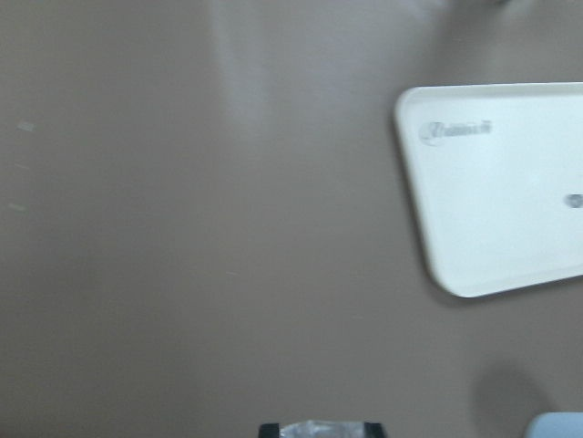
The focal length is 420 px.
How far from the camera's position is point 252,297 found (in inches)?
13.94

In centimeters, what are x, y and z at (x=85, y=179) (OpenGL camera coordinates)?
(-17.0, 3.5, -34.8)

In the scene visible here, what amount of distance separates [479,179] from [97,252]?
37.3 cm

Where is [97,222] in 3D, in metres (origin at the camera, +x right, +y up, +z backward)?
(-0.156, -0.001, -0.341)

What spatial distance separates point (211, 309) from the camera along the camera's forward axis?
1.127 feet

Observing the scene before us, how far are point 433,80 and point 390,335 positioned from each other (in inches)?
10.99

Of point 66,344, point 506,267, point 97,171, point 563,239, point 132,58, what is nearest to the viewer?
point 66,344

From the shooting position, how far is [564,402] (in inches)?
15.67

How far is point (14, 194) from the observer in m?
0.331

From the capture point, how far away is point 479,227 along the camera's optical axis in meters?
0.427

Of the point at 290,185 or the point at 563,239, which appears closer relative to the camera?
the point at 290,185

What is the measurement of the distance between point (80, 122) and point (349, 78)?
0.260 metres

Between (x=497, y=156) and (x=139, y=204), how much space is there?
36.8 centimetres

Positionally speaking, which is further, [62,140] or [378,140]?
[378,140]

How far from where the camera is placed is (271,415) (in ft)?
1.091

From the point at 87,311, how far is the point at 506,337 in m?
0.369

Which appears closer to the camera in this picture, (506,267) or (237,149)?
(237,149)

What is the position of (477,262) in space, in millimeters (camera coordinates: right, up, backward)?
(182, -40, -415)

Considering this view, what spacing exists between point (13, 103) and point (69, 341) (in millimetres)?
202

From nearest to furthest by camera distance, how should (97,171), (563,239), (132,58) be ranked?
(97,171)
(132,58)
(563,239)

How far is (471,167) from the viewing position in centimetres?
44.4

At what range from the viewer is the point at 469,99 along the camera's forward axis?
1.536 feet

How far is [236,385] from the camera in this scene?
1.090 feet
